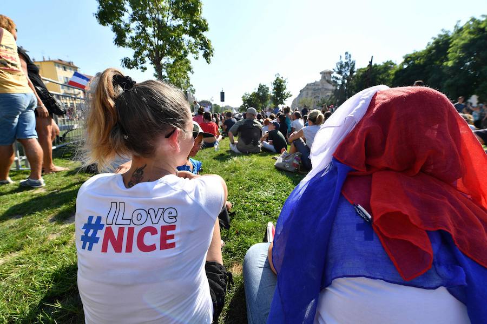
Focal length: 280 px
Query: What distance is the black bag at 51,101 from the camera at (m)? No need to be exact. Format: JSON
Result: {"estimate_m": 2.1}
